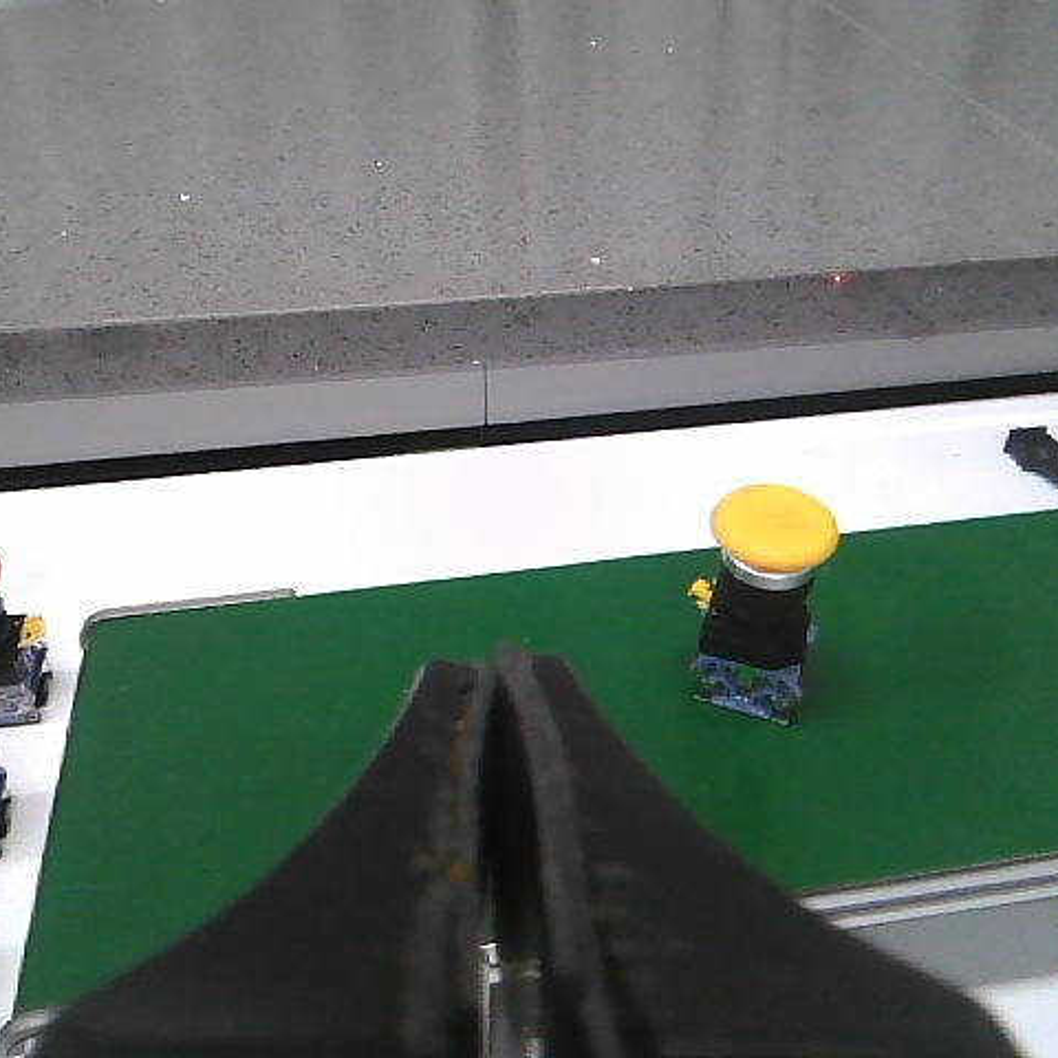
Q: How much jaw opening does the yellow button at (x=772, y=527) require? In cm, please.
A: 3.8cm
